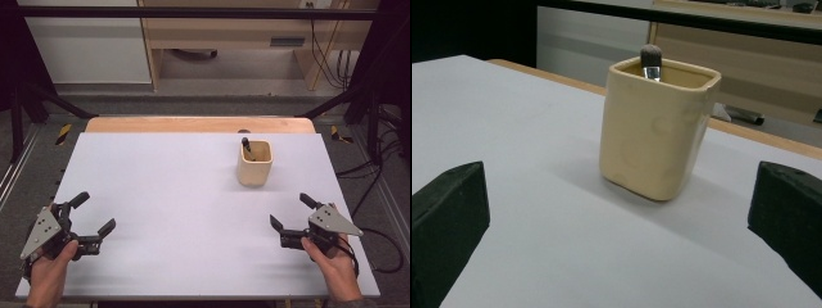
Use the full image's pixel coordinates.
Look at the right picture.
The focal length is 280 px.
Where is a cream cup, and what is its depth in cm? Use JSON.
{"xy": [656, 128], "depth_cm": 21.4}
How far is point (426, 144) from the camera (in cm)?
30.8
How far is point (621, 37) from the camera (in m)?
1.504
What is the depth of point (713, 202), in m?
0.257
